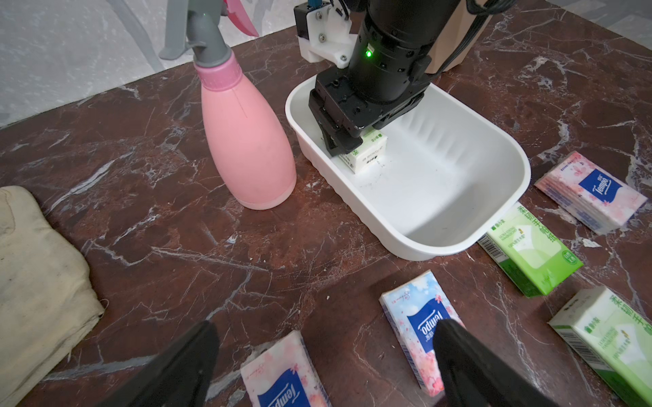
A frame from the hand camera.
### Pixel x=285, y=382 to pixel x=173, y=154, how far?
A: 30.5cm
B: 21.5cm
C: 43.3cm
A: 30.5cm

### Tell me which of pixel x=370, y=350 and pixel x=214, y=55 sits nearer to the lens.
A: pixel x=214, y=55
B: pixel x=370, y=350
A: pixel x=214, y=55

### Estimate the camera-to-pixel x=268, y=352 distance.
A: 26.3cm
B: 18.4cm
B: 18.4cm

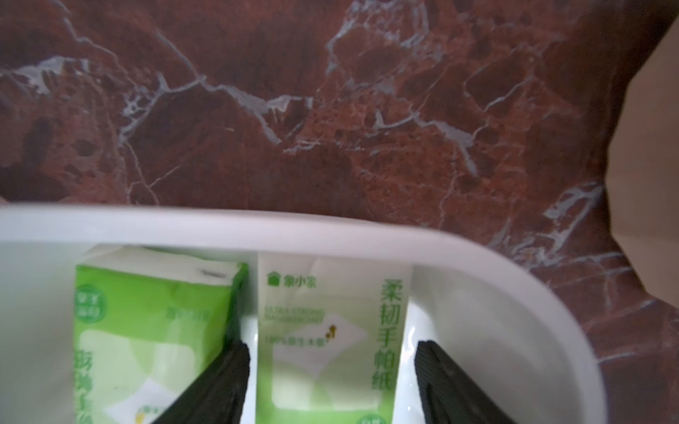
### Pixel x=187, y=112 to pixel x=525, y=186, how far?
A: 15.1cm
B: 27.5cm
A: 15.1cm

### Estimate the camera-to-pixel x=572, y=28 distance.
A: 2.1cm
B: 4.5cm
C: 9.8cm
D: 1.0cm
C: 9.8cm

